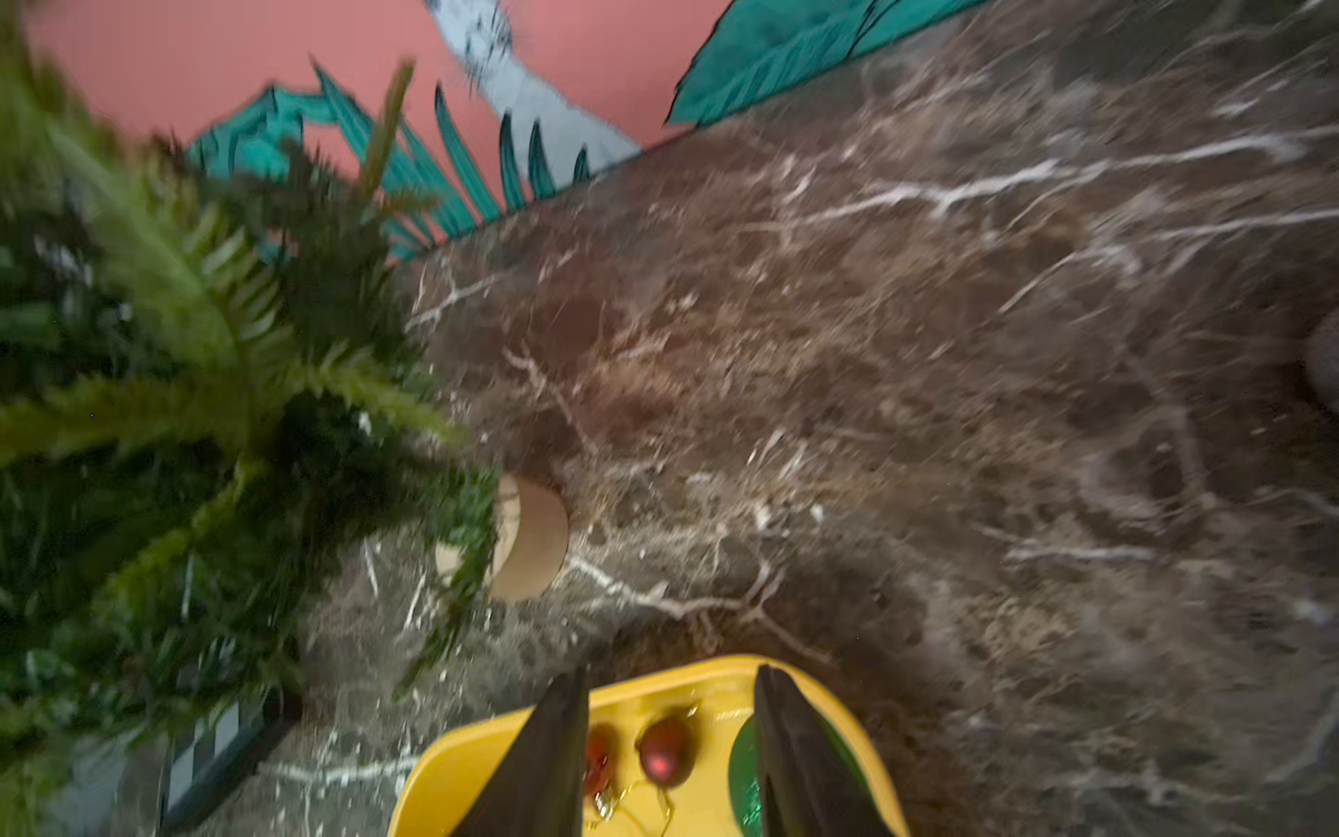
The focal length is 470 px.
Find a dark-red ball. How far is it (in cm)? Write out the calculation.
Location: (667, 748)
Edges: (640, 759), (694, 745)
Span in the image = sqrt((694 - 640)^2 + (759 - 745)^2) = 56 px
True span: about 2.7 cm
Distance = focal length * true span / span in the image = 470 * 2.7 / 56 = 22.7 cm
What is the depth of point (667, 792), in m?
0.234
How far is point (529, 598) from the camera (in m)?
0.325
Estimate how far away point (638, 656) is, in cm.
27.3
